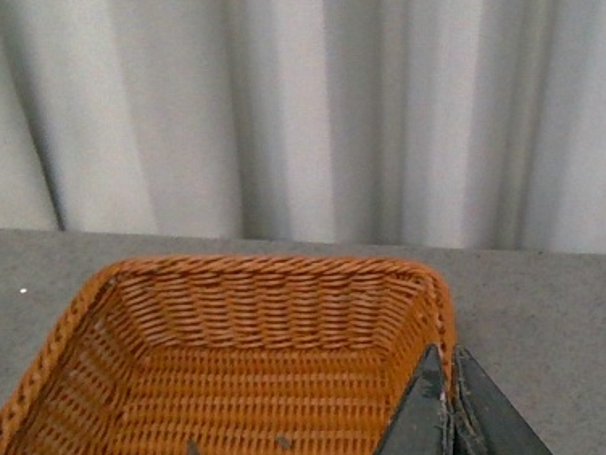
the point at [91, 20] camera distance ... 505 millimetres
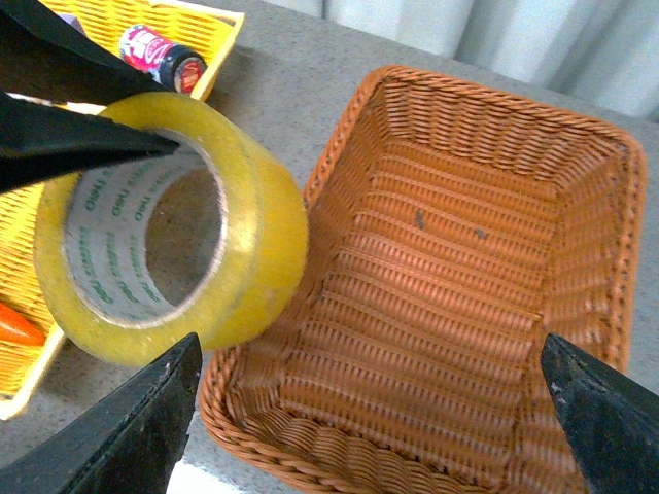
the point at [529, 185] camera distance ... 387 millimetres
